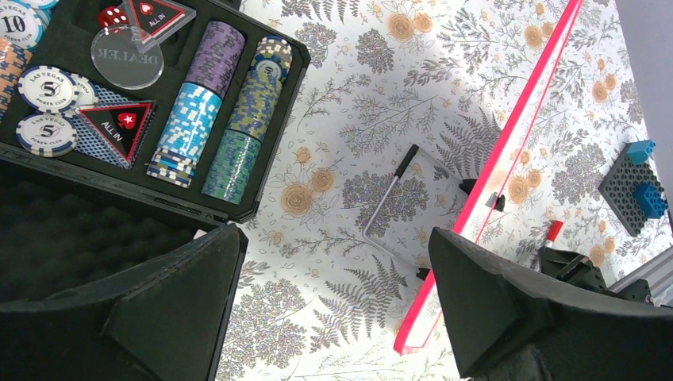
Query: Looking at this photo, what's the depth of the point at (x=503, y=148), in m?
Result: 0.237
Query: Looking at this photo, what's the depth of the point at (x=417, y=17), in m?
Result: 0.495
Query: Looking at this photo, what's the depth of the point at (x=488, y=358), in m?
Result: 0.093
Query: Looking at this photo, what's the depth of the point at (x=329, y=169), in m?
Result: 0.438
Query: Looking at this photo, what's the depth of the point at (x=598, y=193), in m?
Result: 0.620
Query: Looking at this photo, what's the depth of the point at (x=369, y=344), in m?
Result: 0.448
